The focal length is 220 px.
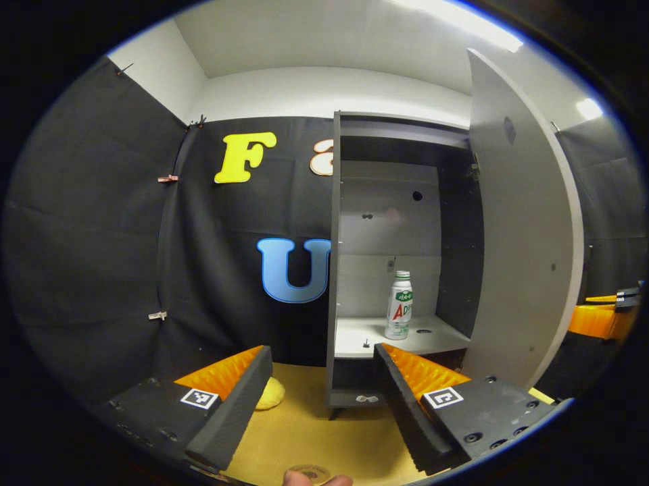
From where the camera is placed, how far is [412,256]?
2.289 feet

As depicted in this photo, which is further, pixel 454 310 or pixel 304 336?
pixel 304 336

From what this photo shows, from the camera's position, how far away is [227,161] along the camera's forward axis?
0.883m

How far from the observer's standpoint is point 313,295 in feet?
2.826

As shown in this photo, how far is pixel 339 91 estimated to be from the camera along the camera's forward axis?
0.973 m

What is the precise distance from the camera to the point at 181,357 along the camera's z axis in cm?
78.0

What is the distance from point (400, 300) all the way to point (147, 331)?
100.2cm

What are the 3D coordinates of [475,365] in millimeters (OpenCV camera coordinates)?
(358, 326, 336)

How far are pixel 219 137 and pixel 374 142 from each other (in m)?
0.831

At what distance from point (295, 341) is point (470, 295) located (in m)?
0.720

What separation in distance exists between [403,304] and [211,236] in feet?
2.648

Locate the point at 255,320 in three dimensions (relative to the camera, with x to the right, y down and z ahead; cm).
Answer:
(-29.7, 38.1, 84.1)

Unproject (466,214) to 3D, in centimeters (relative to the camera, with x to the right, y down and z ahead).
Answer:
(40.0, -9.1, 51.3)

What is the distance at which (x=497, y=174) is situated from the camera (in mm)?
342

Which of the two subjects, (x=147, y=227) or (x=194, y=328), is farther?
(x=194, y=328)

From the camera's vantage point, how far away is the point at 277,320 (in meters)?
0.849

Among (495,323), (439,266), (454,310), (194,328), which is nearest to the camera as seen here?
(495,323)

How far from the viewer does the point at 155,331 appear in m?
0.678

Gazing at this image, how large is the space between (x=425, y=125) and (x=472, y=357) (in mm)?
680

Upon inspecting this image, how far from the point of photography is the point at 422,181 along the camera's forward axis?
0.710 m

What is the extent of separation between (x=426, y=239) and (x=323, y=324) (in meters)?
0.565

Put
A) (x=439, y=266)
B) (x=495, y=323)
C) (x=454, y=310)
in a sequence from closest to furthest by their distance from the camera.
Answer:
1. (x=495, y=323)
2. (x=454, y=310)
3. (x=439, y=266)

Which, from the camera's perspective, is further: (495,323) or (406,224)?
(406,224)
